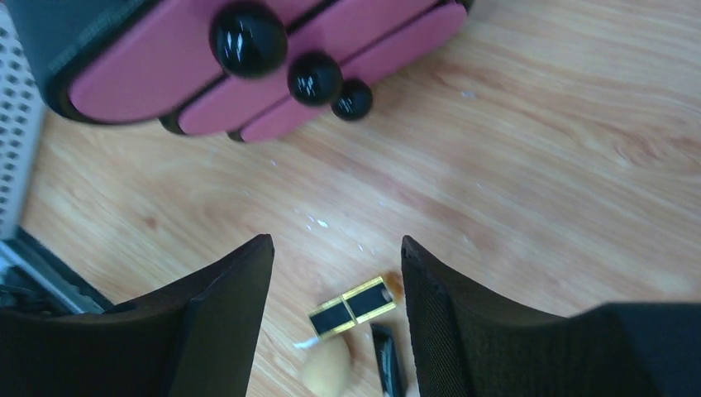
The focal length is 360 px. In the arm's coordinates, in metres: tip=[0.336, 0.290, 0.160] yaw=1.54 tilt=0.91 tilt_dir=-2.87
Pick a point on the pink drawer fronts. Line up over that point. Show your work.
Pink drawer fronts: pixel (157, 74)
Where the gripper would land: (403, 220)
Gap right in the image: about -0.076 m
Gap up in the image: about 0.075 m
Image right, in the arm's axes = (cos(yaw), sin(yaw)) = (cos(1.54), sin(1.54)) = (0.031, 1.000)
Image up, in the arm's axes = (-sin(yaw), cos(yaw)) = (-1.000, 0.031)
Move = gap right * image right + gap up * image up = -0.076 * (0.031, 1.000) + 0.075 * (-1.000, 0.031) = (-0.077, -0.074) m
New position = tip + move = (0.336, 0.290) + (-0.077, -0.074) = (0.259, 0.216) m
Distance to move = sqrt((-0.077)^2 + (-0.074)^2) = 0.107 m
Lined up already (within 0.02 m)? 0.107 >= 0.02, so no
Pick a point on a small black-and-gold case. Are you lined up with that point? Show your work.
Small black-and-gold case: pixel (353, 306)
Where the gripper would land: (403, 220)
Gap right in the image: about -0.035 m
Gap up in the image: about -0.066 m
Image right, in the arm's axes = (cos(yaw), sin(yaw)) = (cos(1.54), sin(1.54)) = (0.031, 1.000)
Image up, in the arm's axes = (-sin(yaw), cos(yaw)) = (-1.000, 0.031)
Move = gap right * image right + gap up * image up = -0.035 * (0.031, 1.000) + (-0.066) * (-1.000, 0.031) = (0.065, -0.037) m
New position = tip + move = (0.336, 0.290) + (0.065, -0.037) = (0.401, 0.253) m
Distance to move = sqrt(0.065^2 + (-0.037)^2) = 0.075 m
Lined up (within 0.02 m)? 0.075 >= 0.02, so no
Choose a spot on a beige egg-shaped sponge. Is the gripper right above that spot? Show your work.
Beige egg-shaped sponge: pixel (327, 369)
Where the gripper would land: (403, 220)
Gap right in the image: about -0.052 m
Gap up in the image: about -0.115 m
Image right, in the arm's axes = (cos(yaw), sin(yaw)) = (cos(1.54), sin(1.54)) = (0.031, 1.000)
Image up, in the arm's axes = (-sin(yaw), cos(yaw)) = (-1.000, 0.031)
Move = gap right * image right + gap up * image up = -0.052 * (0.031, 1.000) + (-0.115) * (-1.000, 0.031) = (0.113, -0.056) m
New position = tip + move = (0.336, 0.290) + (0.113, -0.056) = (0.449, 0.234) m
Distance to move = sqrt(0.113^2 + (-0.056)^2) = 0.126 m
Lined up (within 0.02 m)? 0.126 >= 0.02, so no
